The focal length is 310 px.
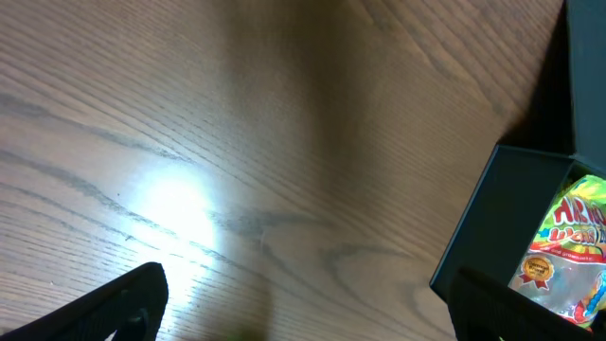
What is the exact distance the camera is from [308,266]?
0.32m

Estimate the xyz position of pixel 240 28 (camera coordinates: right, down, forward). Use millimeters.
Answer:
(-53, -116, 249)

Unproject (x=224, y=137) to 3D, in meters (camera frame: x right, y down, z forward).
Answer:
(-0.069, -0.029, 0.266)

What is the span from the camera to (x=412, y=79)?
29.5 centimetres

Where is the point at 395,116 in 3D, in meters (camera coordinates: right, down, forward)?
(0.088, -0.054, 0.300)

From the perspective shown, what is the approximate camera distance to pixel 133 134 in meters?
0.25

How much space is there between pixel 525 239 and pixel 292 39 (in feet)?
0.90

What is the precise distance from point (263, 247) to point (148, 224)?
0.11 metres

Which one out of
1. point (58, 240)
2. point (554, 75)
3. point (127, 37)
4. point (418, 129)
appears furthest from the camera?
point (554, 75)

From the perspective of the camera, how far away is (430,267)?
355 millimetres

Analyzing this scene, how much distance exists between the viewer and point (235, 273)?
298mm

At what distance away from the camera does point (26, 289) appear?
256mm

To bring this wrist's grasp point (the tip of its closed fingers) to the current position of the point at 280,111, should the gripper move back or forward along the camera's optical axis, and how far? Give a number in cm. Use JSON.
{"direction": "forward", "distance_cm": 17.7}

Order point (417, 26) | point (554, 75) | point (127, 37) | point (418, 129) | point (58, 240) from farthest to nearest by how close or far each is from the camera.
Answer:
point (554, 75), point (418, 129), point (417, 26), point (58, 240), point (127, 37)

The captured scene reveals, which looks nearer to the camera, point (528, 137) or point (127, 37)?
point (127, 37)

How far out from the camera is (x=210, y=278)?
0.29 meters

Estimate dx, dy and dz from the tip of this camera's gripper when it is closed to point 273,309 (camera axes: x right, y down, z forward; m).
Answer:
(-0.032, 0.109, 0.222)

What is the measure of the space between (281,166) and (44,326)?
231 millimetres

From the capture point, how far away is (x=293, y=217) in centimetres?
29.9

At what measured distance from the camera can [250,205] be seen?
11.25 inches

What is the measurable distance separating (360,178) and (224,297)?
178 millimetres

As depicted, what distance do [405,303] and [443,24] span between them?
30.3 centimetres

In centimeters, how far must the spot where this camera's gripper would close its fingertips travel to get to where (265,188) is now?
19.5

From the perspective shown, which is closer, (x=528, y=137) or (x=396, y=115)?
(x=396, y=115)

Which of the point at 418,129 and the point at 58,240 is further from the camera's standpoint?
the point at 418,129

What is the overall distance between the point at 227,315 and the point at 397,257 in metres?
0.19

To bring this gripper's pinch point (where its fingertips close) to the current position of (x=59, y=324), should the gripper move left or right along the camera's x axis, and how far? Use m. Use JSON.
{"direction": "left", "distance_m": 0.046}
